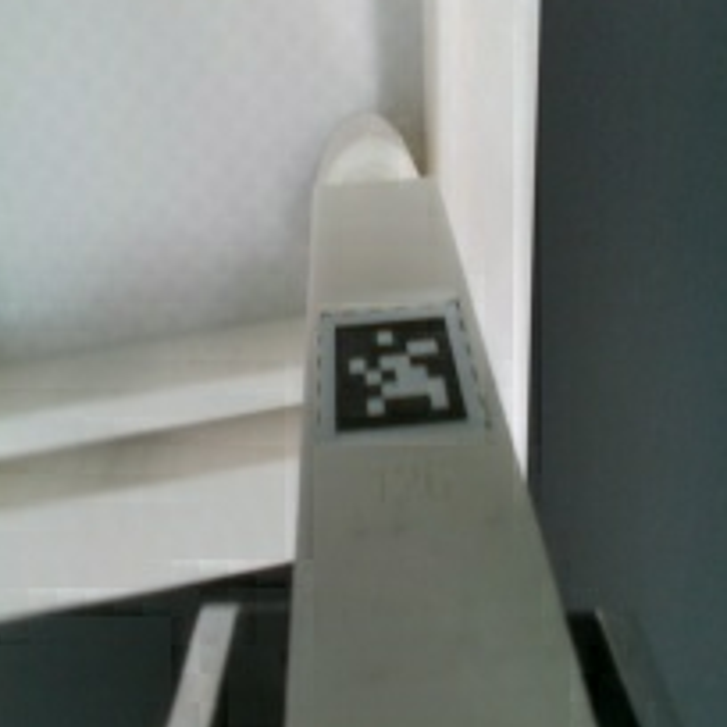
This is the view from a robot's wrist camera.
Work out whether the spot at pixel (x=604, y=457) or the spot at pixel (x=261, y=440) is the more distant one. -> the spot at pixel (x=604, y=457)
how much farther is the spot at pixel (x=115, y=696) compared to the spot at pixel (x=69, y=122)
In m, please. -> 0.047m
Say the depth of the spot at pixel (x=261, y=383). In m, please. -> 0.167m
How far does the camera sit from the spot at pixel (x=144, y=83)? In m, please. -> 0.168m
